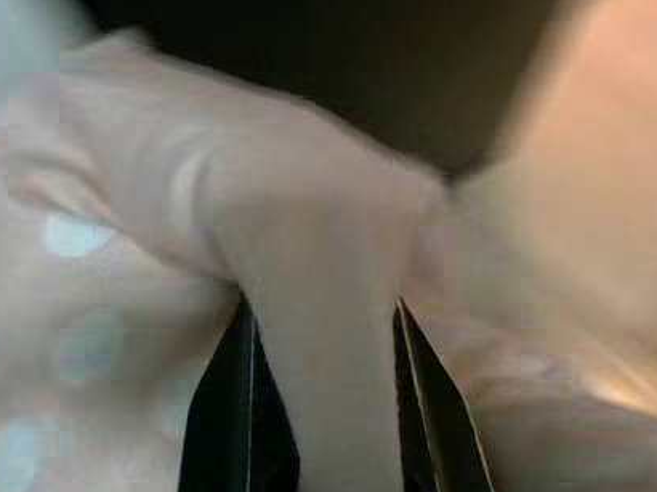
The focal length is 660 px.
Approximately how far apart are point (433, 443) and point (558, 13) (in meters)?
0.861

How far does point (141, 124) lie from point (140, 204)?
1.6 centimetres

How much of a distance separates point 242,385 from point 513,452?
3.3 cm

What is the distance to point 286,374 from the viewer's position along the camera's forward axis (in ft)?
0.234

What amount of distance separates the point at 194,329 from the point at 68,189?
0.132ft

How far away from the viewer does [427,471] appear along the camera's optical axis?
0.069 meters

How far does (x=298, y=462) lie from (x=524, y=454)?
0.092 ft

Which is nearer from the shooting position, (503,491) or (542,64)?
(503,491)

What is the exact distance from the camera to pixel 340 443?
6.9 centimetres

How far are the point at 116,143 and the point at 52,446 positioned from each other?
5.0 centimetres

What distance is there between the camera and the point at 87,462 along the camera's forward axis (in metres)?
0.098

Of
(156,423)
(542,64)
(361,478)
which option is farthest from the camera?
(542,64)

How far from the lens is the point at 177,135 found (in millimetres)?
100

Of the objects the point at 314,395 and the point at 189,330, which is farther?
the point at 189,330

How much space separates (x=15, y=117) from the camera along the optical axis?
125 mm

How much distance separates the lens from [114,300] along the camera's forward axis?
0.101m

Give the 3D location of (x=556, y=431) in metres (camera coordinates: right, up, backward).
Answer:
(0.027, -0.022, -0.082)

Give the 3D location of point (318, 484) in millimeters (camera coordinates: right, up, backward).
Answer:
(-1, -24, -69)

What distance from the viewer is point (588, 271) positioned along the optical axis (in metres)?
0.946

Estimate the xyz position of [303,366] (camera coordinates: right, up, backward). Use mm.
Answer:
(-3, -13, -71)

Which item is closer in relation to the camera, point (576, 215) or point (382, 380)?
point (382, 380)

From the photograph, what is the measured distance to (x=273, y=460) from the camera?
0.222 ft

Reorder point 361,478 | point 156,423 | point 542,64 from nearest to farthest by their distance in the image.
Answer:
point 361,478
point 156,423
point 542,64
